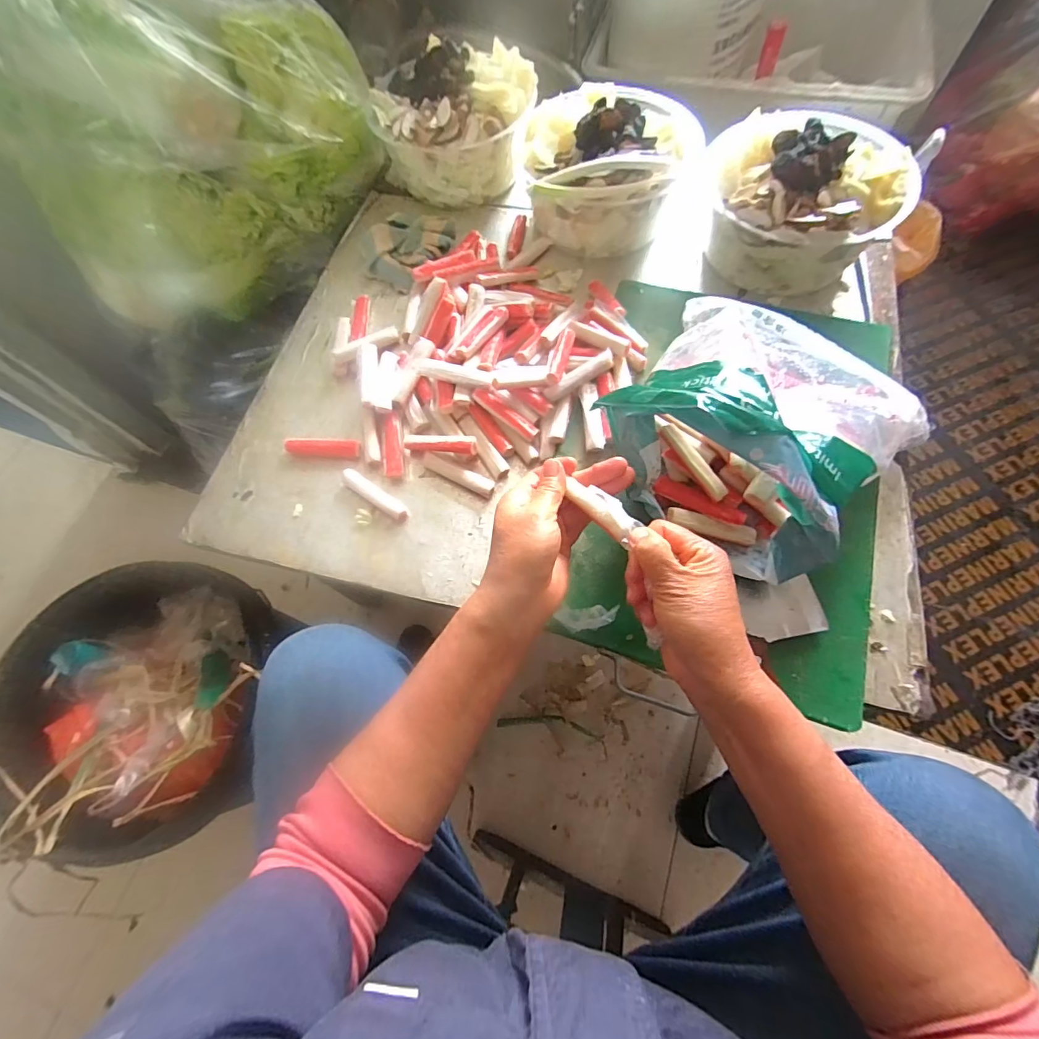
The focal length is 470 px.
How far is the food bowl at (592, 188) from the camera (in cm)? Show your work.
Opposite edges: (522, 150), (705, 150)
Actual span ~ 24.2 cm
Span in pixels = 705 - 522 = 183 px
Depth = focal length * actual span / span in pixels = 470 * 24.2 / 183 = 62.2 cm
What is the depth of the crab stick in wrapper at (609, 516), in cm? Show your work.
Opposite edges: (566, 477), (633, 534)
Actual span ~ 7.0 cm
Span in pixels = sqrt((633 - 566)**2 + (534 - 477)**2) = 88 px
Depth = focal length * actual span / span in pixels = 470 * 7.0 / 88 = 37.4 cm
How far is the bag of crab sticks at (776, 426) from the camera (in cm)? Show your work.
Opposite edges: (611, 391), (828, 561)
Actual span ~ 25.6 cm
Span in pixels = sqrt((828 - 611)**2 + (561 - 391)**2) = 276 px
Depth = focal length * actual span / span in pixels = 470 * 25.6 / 276 = 43.6 cm
